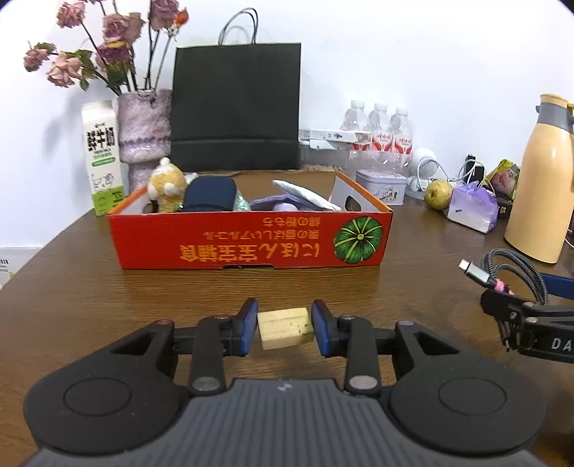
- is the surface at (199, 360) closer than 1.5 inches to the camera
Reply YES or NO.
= NO
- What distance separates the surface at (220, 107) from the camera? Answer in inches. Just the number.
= 17.8
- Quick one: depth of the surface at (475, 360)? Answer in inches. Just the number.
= 2.3
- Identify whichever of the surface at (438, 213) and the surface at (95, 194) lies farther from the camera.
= surface at (438, 213)
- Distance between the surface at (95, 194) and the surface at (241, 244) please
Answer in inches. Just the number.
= 14.7
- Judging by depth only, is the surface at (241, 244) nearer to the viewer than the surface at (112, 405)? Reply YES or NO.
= NO
